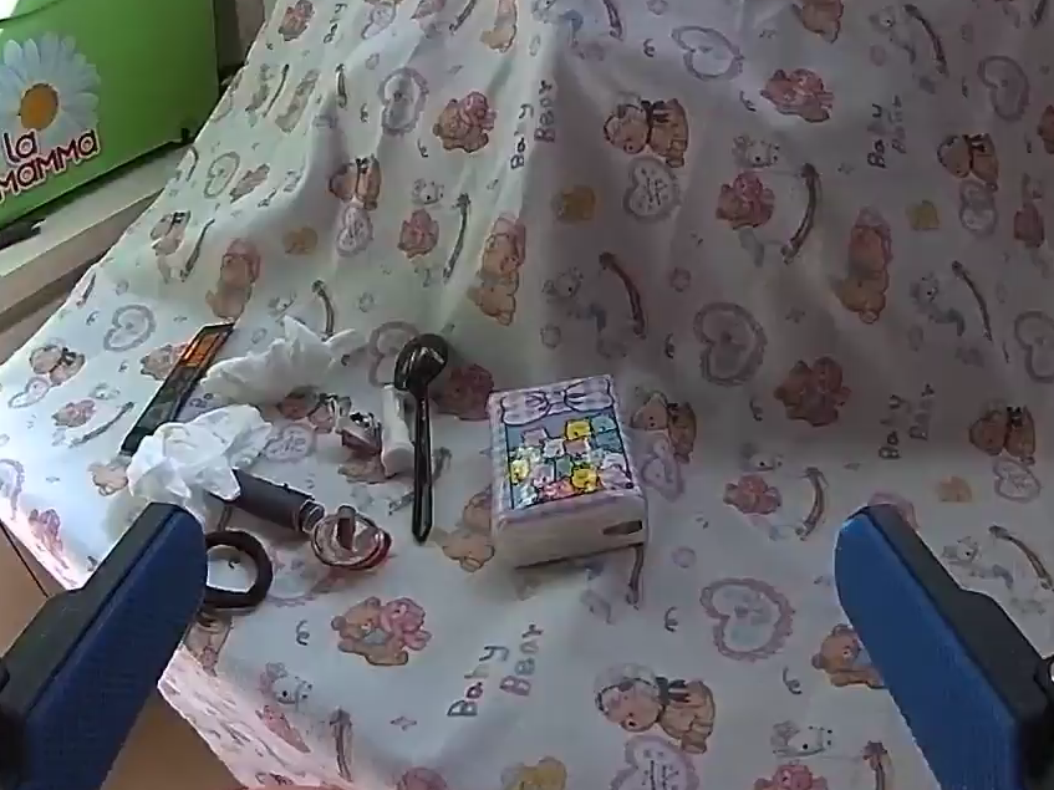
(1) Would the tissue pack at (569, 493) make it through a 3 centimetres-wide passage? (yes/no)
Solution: No.
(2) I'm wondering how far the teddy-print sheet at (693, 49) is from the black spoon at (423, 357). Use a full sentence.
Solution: A string stretched from the black spoon at (423, 357) to the teddy-print sheet at (693, 49) would measure 18.7 centimetres.
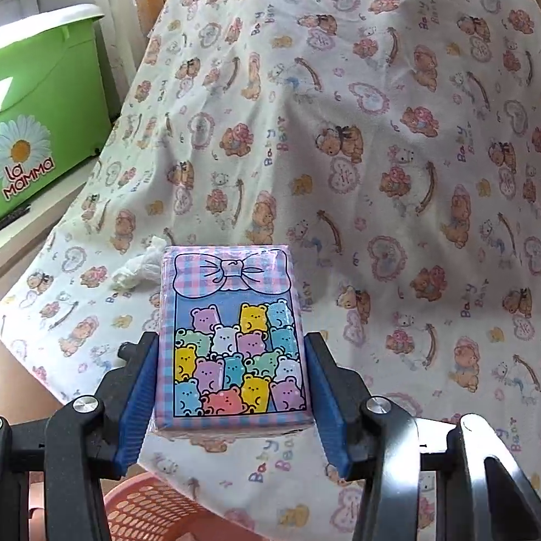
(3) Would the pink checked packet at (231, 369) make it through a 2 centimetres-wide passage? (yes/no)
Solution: No.
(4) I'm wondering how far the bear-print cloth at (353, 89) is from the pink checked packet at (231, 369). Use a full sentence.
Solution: A string stretched from the pink checked packet at (231, 369) to the bear-print cloth at (353, 89) would measure 23.0 centimetres.
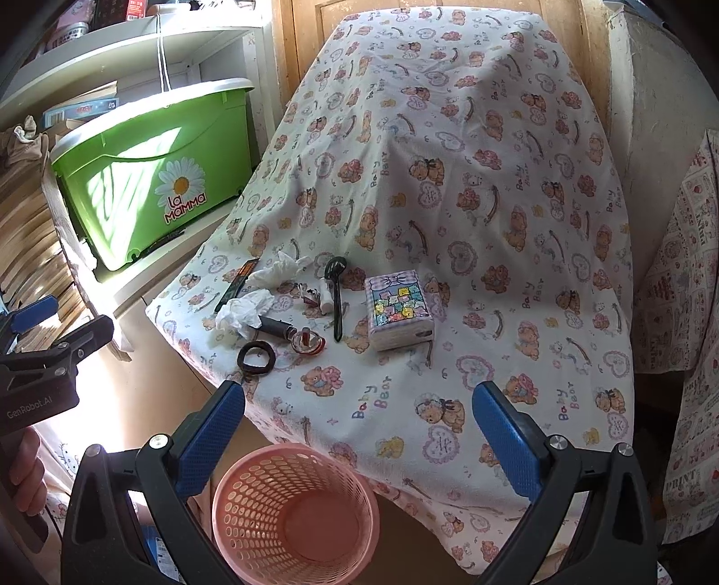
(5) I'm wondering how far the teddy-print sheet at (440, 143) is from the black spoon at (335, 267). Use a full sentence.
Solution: A string stretched from the black spoon at (335, 267) to the teddy-print sheet at (440, 143) would measure 18.1 centimetres.
